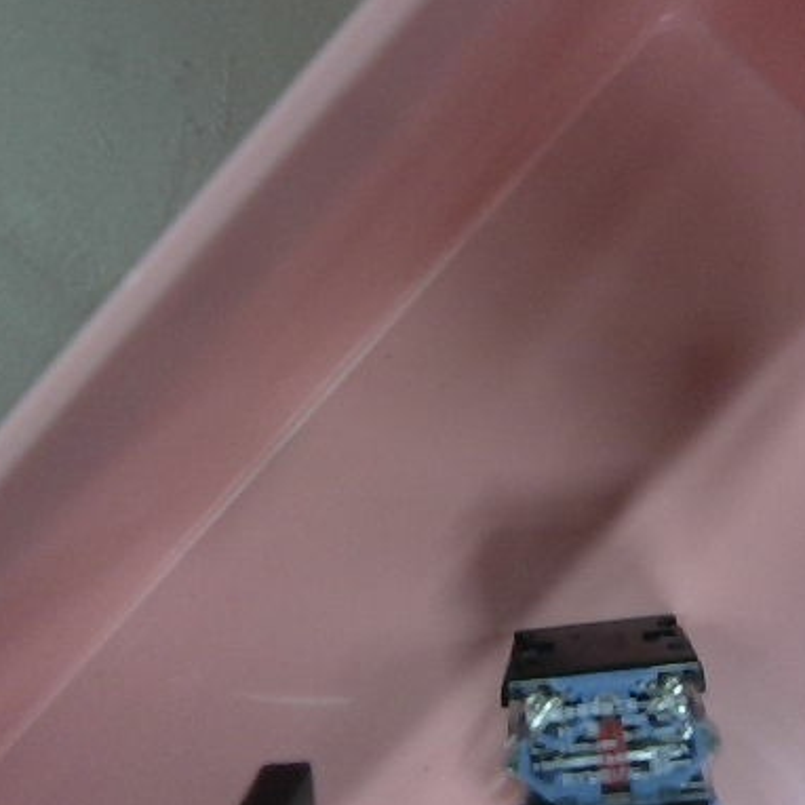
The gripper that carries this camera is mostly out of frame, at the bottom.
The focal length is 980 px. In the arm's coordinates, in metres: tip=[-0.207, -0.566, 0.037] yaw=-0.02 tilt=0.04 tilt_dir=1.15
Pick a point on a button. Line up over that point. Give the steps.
Button: pixel (607, 753)
Spot straight below the gripper: (603, 768)
Error right in the image ≈ 0.001 m
Error up in the image ≈ 0.003 m
Image right, in the arm's axes = (cos(yaw), sin(yaw)) = (cos(-0.02), sin(-0.02)) = (1.000, -0.020)
Image up, in the arm's axes = (-sin(yaw), cos(yaw)) = (0.020, 1.000)
Move = error right × image right + error up × image up = 0.001 × (1.000, -0.020) + 0.003 × (0.020, 1.000) = (0.001, 0.003) m
Target = tip + move = (-0.207, -0.566) + (0.001, 0.003) = (-0.206, -0.563) m
Distance to move = √(0.001² + 0.003²) = 0.003 m
Lined up already (within 0.02 m)? 0.003 < 0.02, so yes
